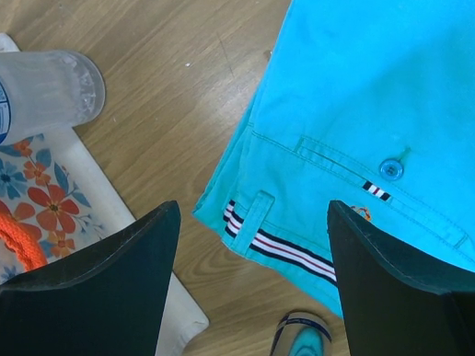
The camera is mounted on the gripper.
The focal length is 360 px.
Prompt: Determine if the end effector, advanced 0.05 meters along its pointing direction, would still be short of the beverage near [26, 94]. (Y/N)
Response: Y

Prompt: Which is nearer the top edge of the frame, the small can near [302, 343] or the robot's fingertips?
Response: The robot's fingertips

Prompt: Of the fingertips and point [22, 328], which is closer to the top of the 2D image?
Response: The fingertips

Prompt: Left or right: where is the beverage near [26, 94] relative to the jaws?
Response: Left

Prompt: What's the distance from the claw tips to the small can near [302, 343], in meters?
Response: 0.211 meters

